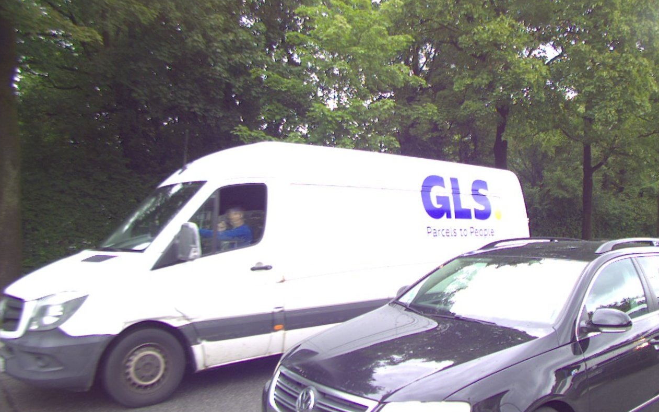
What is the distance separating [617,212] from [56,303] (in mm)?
35694

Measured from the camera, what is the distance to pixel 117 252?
5.16 metres

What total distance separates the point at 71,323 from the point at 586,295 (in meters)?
4.21

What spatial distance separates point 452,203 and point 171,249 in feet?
13.3

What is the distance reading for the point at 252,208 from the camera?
6512 mm

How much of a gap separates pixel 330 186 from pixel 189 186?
5.17 ft

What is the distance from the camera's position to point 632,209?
1402 inches

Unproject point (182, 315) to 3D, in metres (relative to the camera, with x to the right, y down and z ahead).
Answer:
(-1.36, 0.98, 4.91)

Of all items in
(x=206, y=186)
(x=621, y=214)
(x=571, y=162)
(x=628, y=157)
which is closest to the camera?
(x=206, y=186)

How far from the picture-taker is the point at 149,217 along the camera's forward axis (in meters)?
6.46

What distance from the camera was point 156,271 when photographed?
4874 mm

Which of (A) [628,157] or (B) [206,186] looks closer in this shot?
(B) [206,186]

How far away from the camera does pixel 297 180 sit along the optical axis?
19.3 feet

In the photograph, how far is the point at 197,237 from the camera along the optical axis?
4963mm

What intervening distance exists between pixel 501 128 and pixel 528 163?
722 inches

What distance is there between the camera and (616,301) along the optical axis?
3721 millimetres

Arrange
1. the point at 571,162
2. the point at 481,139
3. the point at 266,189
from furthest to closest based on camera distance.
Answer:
1. the point at 571,162
2. the point at 481,139
3. the point at 266,189

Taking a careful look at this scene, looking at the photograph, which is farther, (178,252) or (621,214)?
(621,214)

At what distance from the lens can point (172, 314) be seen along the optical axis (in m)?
4.86

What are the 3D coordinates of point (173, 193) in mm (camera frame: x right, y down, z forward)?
(-1938, -137, 6682)

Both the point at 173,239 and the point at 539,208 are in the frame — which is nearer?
the point at 173,239

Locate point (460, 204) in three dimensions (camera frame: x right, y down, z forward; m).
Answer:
(1.92, -0.02, 7.44)

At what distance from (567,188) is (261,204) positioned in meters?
27.0
